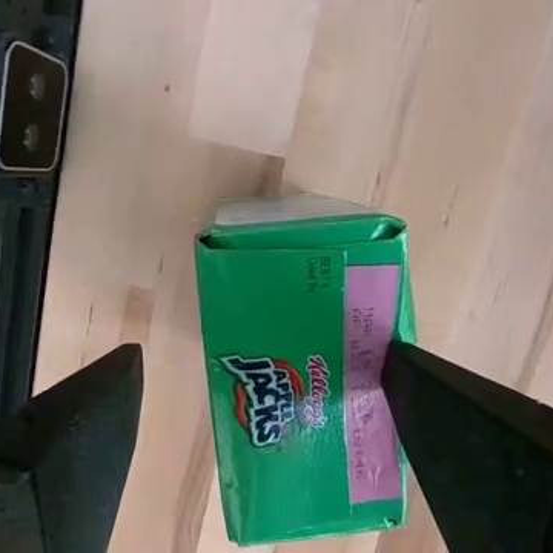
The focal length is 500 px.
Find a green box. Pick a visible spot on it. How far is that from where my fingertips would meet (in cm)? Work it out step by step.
Where the fingertips would meet: at (271, 363), depth ~ 10.9 cm
Green box: at (307, 307), depth ~ 10.3 cm
Ahead = object depth - fingertip depth = 10.3 - 10.9 = -0.6 cm
Right of the fingertips ~ 0.7 cm
Down from the fingertips ~ -1.2 cm
Straight-line distance = sqrt(ahead**2 + right**2 + down**2) = sqrt((-0.6)**2 + 0.7**2 + (-1.2)**2) = 1.5 cm
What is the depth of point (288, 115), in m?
0.206
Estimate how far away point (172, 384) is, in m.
0.236
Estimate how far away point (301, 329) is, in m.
0.104
